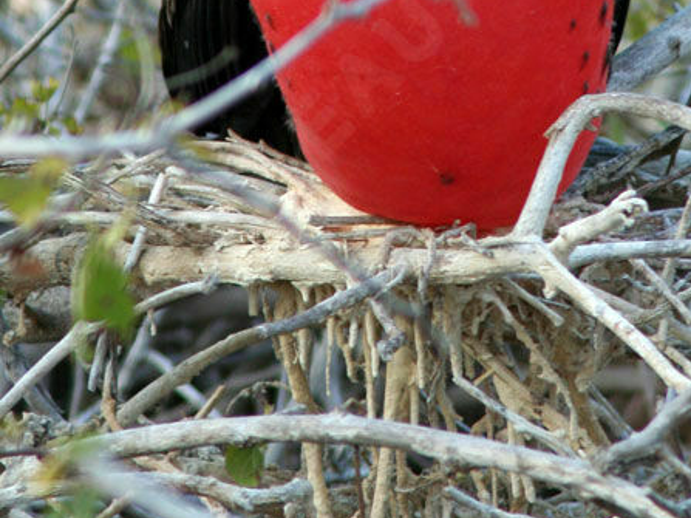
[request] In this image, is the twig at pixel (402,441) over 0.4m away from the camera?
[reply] Yes.
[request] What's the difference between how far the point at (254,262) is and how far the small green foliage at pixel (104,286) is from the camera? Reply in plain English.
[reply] By about 0.264m.
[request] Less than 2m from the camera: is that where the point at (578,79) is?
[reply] Yes.
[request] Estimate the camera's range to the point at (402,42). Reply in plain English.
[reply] The camera is 1.109m from the point at (402,42).
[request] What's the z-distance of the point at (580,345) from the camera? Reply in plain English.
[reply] Close to 1.191m.
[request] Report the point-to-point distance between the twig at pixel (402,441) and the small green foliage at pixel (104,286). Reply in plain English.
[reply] About 0.157m.
